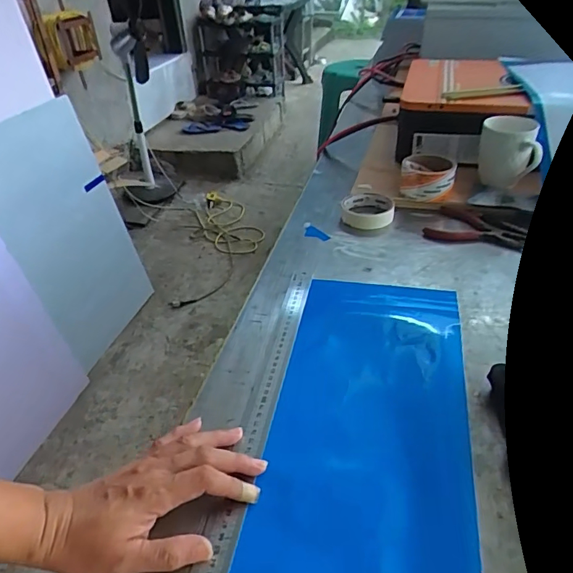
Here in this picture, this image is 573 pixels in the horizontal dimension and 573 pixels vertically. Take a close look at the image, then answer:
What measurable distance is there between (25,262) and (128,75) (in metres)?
1.272

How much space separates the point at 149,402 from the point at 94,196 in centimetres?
69.3

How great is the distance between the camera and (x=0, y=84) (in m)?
1.256

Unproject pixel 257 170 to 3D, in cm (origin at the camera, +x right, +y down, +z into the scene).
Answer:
(-15.7, -63.3, 262.1)

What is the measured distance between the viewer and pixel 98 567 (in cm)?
34.3

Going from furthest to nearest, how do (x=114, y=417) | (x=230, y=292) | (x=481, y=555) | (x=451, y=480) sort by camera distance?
(x=230, y=292) → (x=114, y=417) → (x=451, y=480) → (x=481, y=555)

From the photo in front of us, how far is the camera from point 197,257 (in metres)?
2.070

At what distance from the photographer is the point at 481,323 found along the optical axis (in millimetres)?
562

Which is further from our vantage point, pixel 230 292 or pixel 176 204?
pixel 176 204

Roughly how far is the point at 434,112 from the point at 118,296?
116.4cm

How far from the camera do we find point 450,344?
0.531 metres

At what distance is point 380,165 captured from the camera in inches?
35.57

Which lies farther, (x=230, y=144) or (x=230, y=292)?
(x=230, y=144)

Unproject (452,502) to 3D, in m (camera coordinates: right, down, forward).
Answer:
(0.134, 0.175, 0.388)

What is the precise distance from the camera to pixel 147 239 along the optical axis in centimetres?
217.4

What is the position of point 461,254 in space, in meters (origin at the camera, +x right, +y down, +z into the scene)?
(0.244, -0.044, 0.669)

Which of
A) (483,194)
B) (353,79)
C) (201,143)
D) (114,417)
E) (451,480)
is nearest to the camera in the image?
(451,480)

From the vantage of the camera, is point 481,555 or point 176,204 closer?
point 481,555

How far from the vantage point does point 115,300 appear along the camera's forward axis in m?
1.583

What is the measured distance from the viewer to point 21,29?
4.308 feet

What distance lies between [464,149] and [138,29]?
6.093 feet

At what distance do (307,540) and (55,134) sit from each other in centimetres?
143.5

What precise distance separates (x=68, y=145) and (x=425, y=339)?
1.345 meters
